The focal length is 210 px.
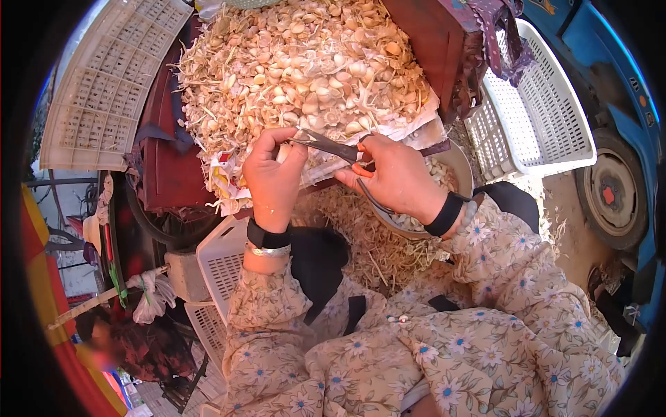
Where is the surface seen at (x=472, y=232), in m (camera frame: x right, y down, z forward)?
(0.143, 0.022, 0.211)

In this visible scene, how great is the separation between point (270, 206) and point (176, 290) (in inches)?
31.89

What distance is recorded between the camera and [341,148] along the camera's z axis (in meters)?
0.250

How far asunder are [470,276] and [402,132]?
23.5 cm

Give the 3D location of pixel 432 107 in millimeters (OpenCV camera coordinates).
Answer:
(134, -163, 283)

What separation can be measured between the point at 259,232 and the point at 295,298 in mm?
108

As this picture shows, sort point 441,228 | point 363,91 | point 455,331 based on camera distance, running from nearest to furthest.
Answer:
point 455,331 < point 441,228 < point 363,91

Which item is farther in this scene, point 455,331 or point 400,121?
point 400,121

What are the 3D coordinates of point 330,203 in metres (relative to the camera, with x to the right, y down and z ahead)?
(-0.053, -0.033, 0.736)

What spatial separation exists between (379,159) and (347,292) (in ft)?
0.869

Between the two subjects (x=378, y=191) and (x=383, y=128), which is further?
(x=383, y=128)

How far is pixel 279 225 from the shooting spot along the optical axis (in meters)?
0.239

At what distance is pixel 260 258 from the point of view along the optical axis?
0.784ft

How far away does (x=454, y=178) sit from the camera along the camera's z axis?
1.845 feet

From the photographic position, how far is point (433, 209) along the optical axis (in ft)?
0.756

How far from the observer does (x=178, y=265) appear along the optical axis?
23.15 inches

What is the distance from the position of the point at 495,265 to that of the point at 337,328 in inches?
10.99

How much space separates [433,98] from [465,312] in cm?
30.9

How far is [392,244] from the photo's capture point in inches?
26.84

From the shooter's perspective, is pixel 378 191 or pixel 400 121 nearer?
pixel 378 191

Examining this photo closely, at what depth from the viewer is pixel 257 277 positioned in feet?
0.793

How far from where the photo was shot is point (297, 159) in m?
0.228

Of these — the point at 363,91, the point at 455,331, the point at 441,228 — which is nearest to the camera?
the point at 455,331
